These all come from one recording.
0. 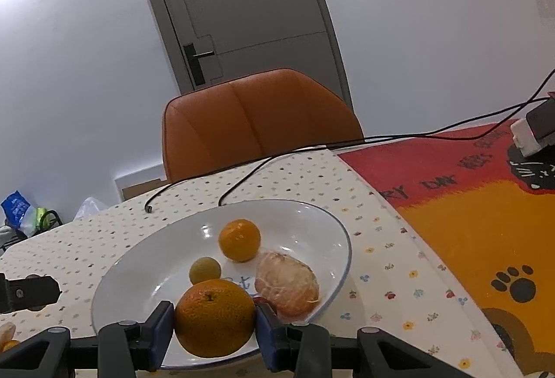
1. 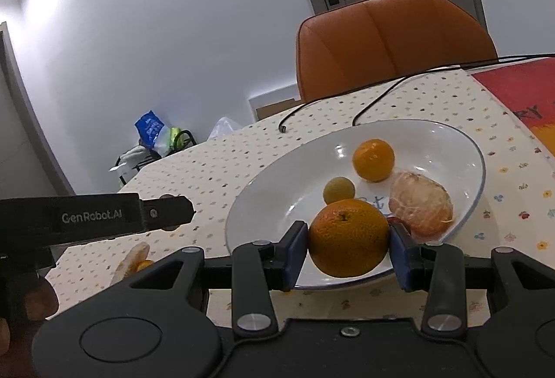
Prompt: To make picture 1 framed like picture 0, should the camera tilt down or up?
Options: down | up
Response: up

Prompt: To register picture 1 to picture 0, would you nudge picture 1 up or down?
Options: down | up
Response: down

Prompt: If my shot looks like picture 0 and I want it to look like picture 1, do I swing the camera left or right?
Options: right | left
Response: left

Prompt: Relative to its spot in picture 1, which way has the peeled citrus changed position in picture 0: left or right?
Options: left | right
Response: left

